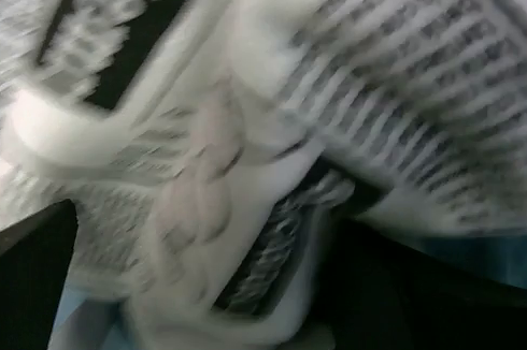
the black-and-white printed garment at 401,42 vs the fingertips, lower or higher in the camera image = higher
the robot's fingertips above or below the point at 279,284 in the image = above
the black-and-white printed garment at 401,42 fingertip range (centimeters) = 9.2
